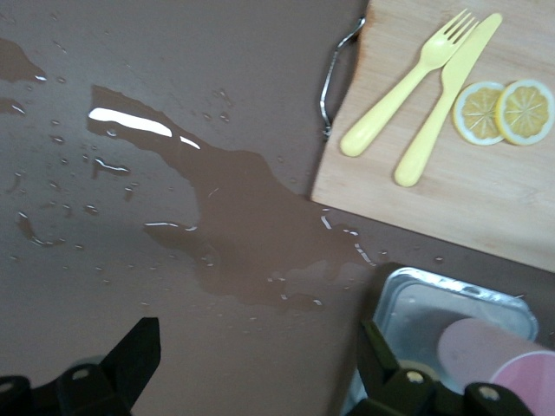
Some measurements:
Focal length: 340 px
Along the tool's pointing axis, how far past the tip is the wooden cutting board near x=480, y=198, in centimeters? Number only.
16
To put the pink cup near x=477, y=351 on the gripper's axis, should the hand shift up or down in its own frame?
down
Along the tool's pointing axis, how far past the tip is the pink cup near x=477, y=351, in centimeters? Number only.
9
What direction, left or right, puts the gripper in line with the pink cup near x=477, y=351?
right
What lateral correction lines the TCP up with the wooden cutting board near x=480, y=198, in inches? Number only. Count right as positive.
+8
